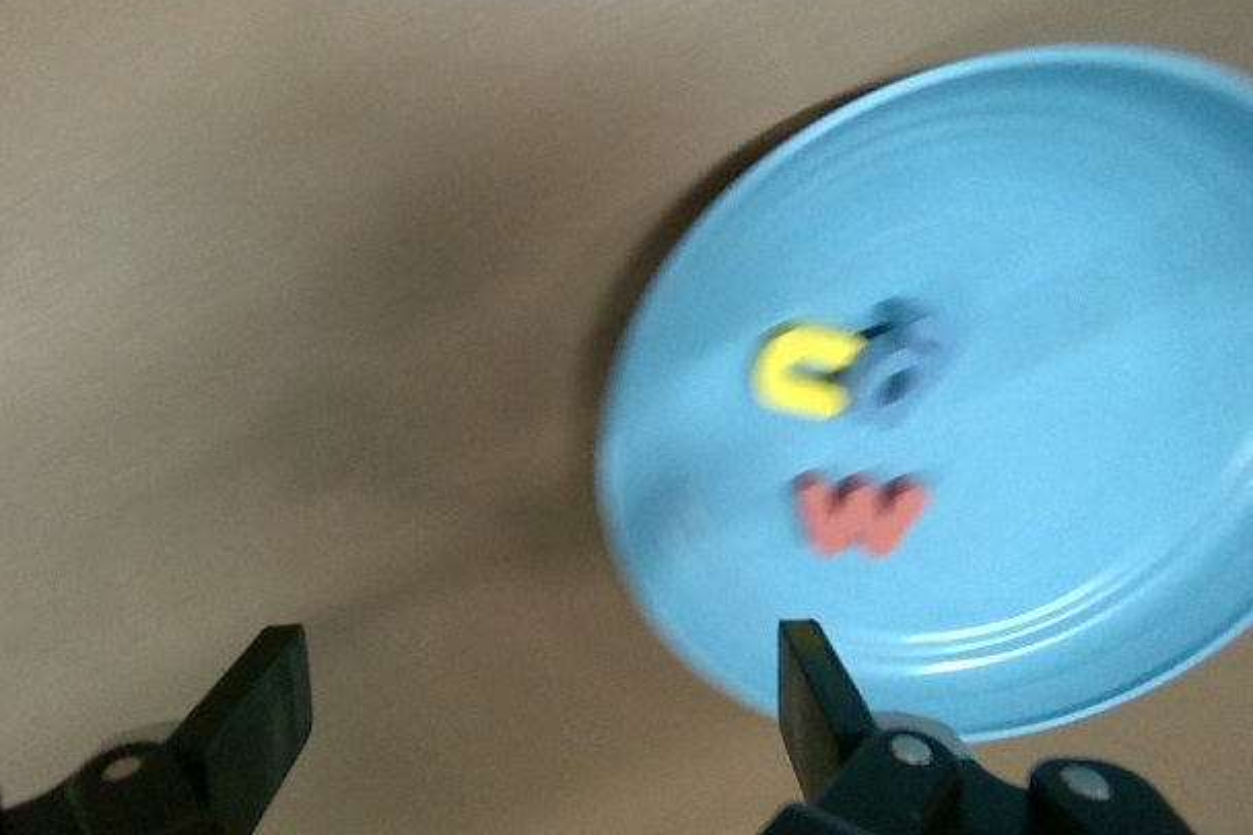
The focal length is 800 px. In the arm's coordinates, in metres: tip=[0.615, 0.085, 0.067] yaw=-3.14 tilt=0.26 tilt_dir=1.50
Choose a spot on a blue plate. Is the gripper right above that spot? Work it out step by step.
Blue plate: pixel (1087, 178)
Spot straight below the gripper: (562, 462)
Error right in the image ≈ 0.131 m
Error up in the image ≈ 0.082 m
Image right, in the arm's axes = (cos(yaw), sin(yaw)) = (cos(-3.14), sin(-3.14)) = (-1.000, -0.002)
Image up, in the arm's axes = (-sin(yaw), cos(yaw)) = (0.002, -1.000)
Move = error right × image right + error up × image up = 0.131 × (-1.000, -0.002) + 0.082 × (0.002, -1.000) = (-0.131, -0.082) m
Goal = tip + move = (0.615, 0.085) + (-0.131, -0.082) = (0.484, 0.003) m
Distance to move = √((-0.131)² + (-0.082)²) = 0.155 m
Lined up (within 0.02 m)? 0.155 ≥ 0.02, so no
